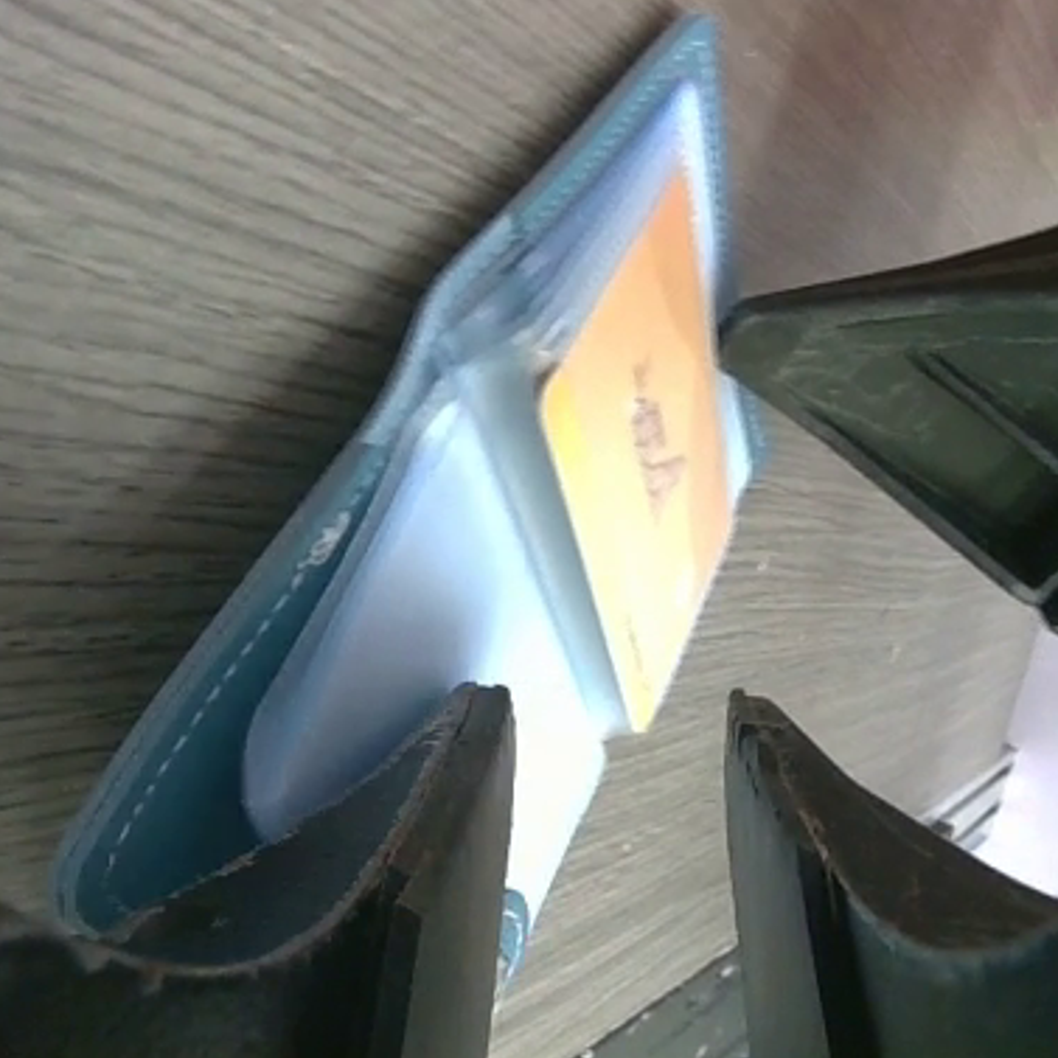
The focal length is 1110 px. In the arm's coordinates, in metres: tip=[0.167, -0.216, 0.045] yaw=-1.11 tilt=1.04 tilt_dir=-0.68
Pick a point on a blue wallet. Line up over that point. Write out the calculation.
Blue wallet: at (422, 576)
Spot straight below the gripper: (484, 665)
Gap right in the picture ≈ -0.010 m
Gap up in the picture ≈ 0.020 m
Picture right, in the arm's axes = (cos(yaw), sin(yaw)) = (cos(-1.11), sin(-1.11)) = (0.445, -0.896)
Picture up, in the arm's axes = (-sin(yaw), cos(yaw)) = (0.896, 0.445)
Move = gap right × picture right + gap up × picture up = -0.010 × (0.445, -0.896) + 0.020 × (0.896, 0.445) = (0.013, 0.018) m
Goal = tip + move = (0.167, -0.216) + (0.013, 0.018) = (0.180, -0.198) m
Length of the move = √(0.013² + 0.018²) = 0.022 m
Already lined up (within 0.02 m)? 0.022 ≥ 0.02, so no
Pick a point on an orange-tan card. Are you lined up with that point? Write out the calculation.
Orange-tan card: at (627, 405)
Spot straight below the gripper: (484, 665)
Gap right in the picture ≈ 0.037 m
Gap up in the picture ≈ 0.028 m
Picture right, in the arm's axes = (cos(yaw), sin(yaw)) = (cos(-1.11), sin(-1.11)) = (0.445, -0.896)
Picture up, in the arm's axes = (-sin(yaw), cos(yaw)) = (0.896, 0.445)
Move = gap right × picture right + gap up × picture up = 0.037 × (0.445, -0.896) + 0.028 × (0.896, 0.445) = (0.042, -0.021) m
Goal = tip + move = (0.167, -0.216) + (0.042, -0.021) = (0.209, -0.237) m
Length of the move = √(0.042² + (-0.021)²) = 0.047 m
Lined up (within 0.02 m)? 0.047 ≥ 0.02, so no
